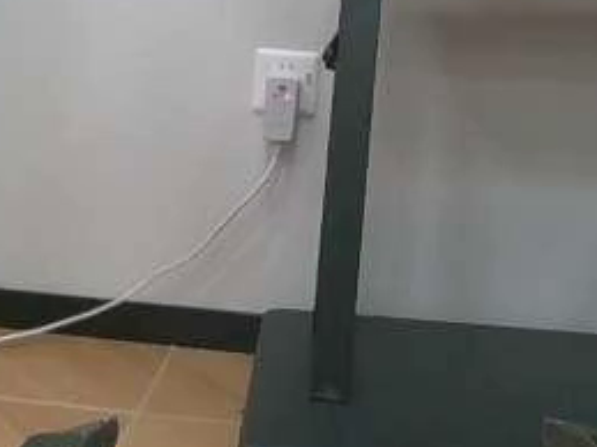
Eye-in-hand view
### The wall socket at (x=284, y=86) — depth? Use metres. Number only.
1.21

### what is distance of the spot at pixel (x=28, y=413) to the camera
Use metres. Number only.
1.07

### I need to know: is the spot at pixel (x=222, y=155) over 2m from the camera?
No.

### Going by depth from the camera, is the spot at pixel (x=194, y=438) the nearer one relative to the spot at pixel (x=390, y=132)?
Yes.

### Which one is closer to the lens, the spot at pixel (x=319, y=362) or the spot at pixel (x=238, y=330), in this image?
spot at pixel (x=319, y=362)

